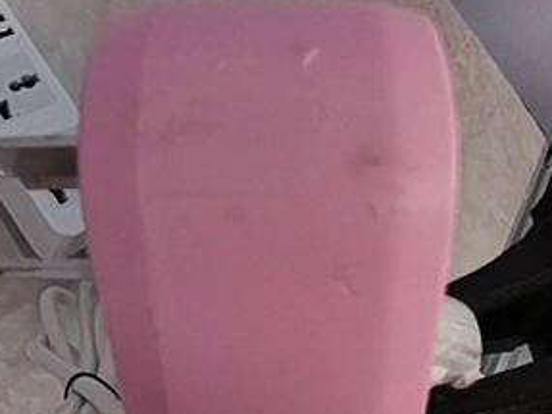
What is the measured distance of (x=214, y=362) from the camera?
6.3 centimetres

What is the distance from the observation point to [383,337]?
0.062 meters

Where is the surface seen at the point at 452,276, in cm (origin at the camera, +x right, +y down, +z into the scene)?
(14.6, 5.9, 55.2)

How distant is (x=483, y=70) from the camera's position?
704mm

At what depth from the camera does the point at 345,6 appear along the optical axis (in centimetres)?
6.1

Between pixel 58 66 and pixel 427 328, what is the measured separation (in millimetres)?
360

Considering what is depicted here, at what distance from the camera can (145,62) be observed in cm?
5.5

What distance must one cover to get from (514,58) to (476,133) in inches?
7.48

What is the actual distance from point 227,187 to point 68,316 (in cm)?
30.7

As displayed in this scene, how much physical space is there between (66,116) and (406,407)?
0.290 meters

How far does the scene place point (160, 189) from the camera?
5.5cm

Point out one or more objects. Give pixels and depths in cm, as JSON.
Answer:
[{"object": "white plug", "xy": [458, 345], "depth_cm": 14.0}, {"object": "white power strip", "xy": [4, 85], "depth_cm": 31.0}]

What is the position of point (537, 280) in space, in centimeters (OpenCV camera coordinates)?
(6.9, 2.0, 17.2)

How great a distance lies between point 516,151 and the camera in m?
0.689

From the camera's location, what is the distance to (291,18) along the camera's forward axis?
5.9 centimetres
